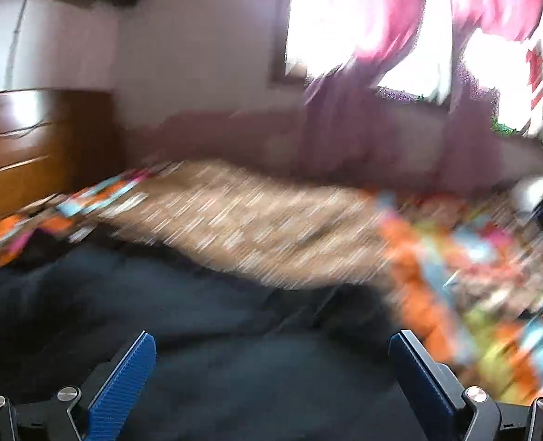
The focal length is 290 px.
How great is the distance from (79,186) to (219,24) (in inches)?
42.74

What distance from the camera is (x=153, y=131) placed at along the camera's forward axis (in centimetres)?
146.3

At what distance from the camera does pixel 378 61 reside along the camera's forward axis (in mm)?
1165

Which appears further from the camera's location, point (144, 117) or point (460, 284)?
point (144, 117)

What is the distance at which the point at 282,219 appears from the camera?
27.70 inches

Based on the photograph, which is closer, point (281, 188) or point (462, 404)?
point (462, 404)

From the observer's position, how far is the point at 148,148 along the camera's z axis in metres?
1.498

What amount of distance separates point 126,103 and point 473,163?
188.8cm

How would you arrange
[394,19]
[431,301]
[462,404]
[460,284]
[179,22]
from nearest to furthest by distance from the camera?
[462,404] → [431,301] → [460,284] → [394,19] → [179,22]

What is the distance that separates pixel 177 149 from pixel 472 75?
1.624 meters

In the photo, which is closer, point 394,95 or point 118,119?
point 394,95

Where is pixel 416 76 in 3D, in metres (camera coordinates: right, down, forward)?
(0.741, -0.766, 1.224)

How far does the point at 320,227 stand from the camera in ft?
2.173

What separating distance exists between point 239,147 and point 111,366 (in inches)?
55.71

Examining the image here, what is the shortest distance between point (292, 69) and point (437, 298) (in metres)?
1.226

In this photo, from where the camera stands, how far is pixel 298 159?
1.329 m

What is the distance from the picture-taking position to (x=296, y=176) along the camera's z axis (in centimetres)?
135.7

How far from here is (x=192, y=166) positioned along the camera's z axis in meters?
1.125

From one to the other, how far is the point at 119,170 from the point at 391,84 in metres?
1.554

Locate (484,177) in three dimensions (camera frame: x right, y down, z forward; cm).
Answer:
(107.5, -24.9, 115.4)

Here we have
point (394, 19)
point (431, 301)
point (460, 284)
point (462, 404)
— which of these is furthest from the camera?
point (394, 19)

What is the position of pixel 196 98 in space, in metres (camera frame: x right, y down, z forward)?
(-0.384, -0.646, 1.381)

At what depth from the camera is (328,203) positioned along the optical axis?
751mm
